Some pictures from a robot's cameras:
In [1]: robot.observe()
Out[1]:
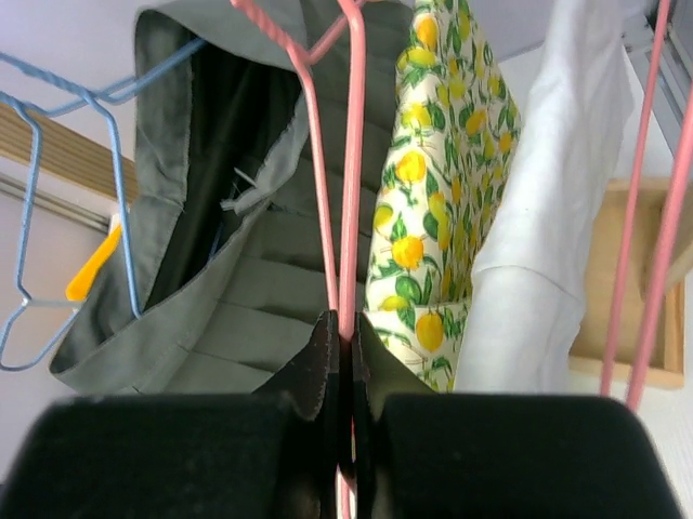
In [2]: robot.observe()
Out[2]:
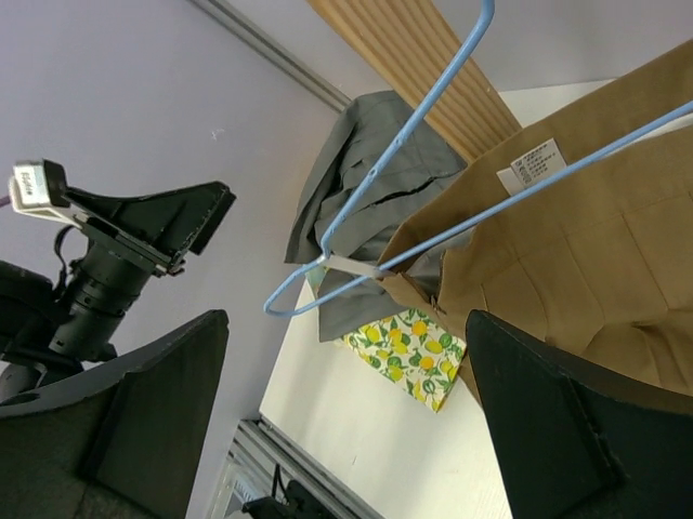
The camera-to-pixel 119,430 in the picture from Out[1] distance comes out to 0.03m.
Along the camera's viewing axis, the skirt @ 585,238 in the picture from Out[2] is 0.30m out.
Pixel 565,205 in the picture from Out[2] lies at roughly 0.30m from the camera.
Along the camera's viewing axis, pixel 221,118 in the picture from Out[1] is 0.33m out.
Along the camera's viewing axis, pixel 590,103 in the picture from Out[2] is 0.26m out.
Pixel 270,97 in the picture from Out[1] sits 0.34m from the camera.
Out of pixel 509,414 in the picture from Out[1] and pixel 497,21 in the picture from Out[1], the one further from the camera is pixel 497,21 in the picture from Out[1].
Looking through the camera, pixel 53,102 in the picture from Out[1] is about 0.70m away.
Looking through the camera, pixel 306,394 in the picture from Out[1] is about 0.08m away.
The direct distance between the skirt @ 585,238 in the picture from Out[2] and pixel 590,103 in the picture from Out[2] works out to 0.09m.
